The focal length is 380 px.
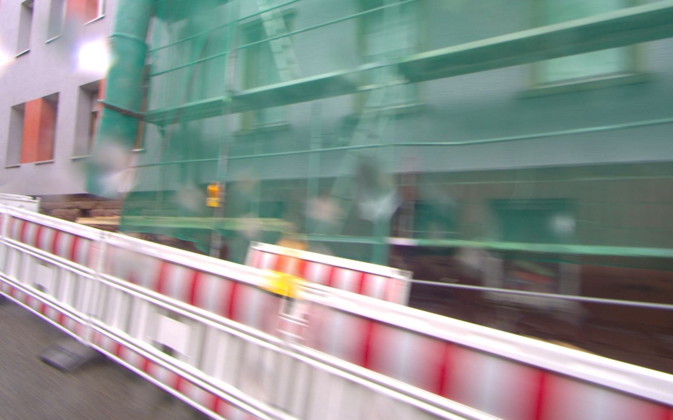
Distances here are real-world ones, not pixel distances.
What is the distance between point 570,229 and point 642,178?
94 centimetres

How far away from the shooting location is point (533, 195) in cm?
420

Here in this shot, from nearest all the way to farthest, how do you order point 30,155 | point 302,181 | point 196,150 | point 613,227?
point 613,227 < point 302,181 < point 196,150 < point 30,155

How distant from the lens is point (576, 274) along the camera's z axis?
4096 millimetres

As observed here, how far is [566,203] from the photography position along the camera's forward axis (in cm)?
440

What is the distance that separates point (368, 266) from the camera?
13.9ft

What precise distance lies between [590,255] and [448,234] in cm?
185

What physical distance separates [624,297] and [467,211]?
1742 millimetres

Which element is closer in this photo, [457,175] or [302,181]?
[457,175]

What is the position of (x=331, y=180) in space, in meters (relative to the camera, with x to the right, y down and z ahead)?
(-0.08, -0.41, 5.56)

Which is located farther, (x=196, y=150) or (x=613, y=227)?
(x=196, y=150)

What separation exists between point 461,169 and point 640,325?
234cm

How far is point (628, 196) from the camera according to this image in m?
3.79

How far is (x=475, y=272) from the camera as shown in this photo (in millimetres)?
4603

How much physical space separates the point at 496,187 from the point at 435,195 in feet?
2.31

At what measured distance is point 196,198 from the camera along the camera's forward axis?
7.16 m

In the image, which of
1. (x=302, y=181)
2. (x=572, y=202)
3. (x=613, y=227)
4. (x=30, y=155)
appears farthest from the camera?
(x=30, y=155)

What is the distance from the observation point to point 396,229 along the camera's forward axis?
5204 mm

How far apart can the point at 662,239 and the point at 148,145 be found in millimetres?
8359

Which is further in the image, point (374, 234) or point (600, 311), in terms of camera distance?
point (374, 234)

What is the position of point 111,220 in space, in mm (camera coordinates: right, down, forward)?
(-4343, 202, 7431)

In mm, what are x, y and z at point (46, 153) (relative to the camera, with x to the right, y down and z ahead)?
(-8179, -1536, 10869)

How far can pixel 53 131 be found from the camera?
11.0m
